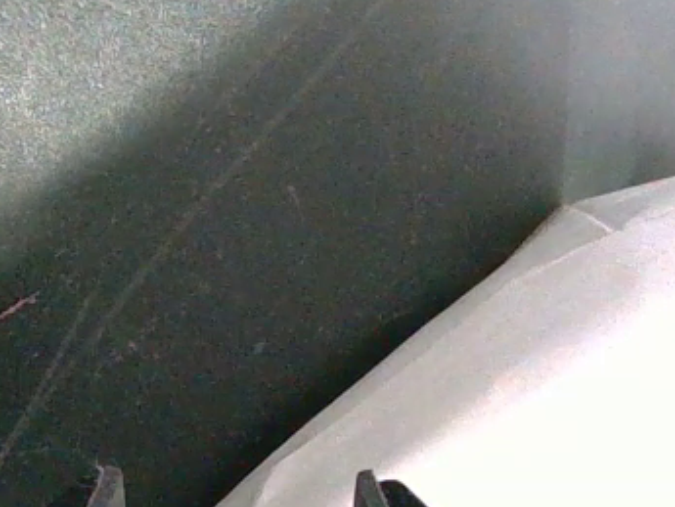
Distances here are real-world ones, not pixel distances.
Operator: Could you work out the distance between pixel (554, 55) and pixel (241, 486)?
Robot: Roughly 11.6 centimeters in a straight line.
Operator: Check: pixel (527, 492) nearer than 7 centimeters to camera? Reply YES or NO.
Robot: NO.
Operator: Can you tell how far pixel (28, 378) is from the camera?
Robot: About 9.1 centimeters.
